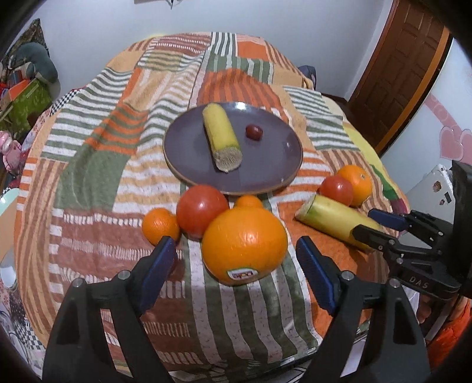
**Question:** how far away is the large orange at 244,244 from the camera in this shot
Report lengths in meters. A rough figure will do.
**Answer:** approximately 0.11m

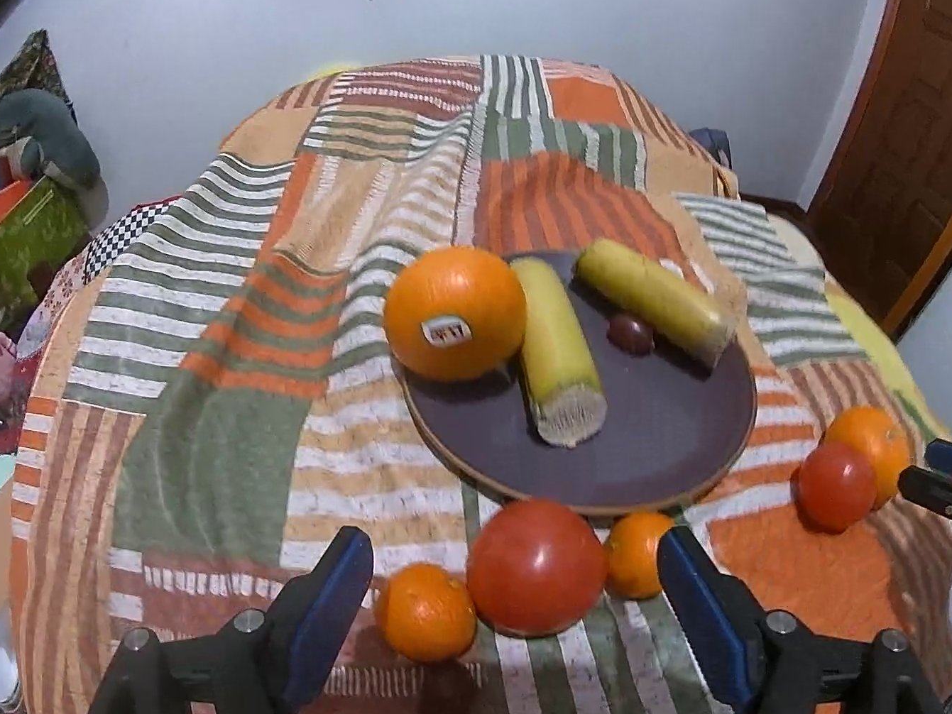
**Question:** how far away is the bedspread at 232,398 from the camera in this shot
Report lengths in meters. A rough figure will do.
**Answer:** approximately 0.20m

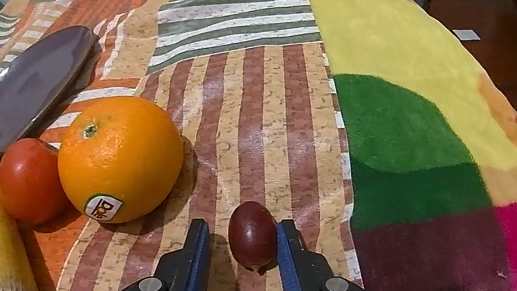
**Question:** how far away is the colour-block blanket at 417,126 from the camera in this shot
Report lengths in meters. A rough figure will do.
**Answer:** approximately 0.13m

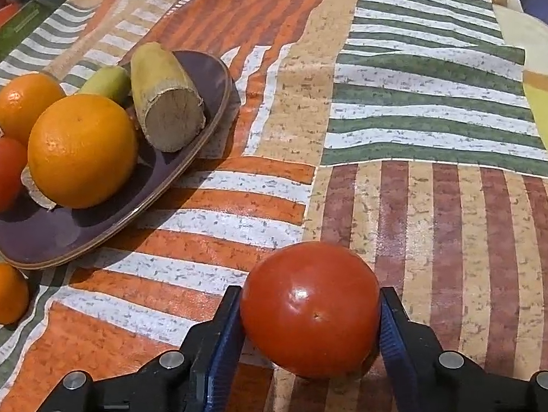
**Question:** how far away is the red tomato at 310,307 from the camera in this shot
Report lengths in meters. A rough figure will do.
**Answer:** approximately 0.09m

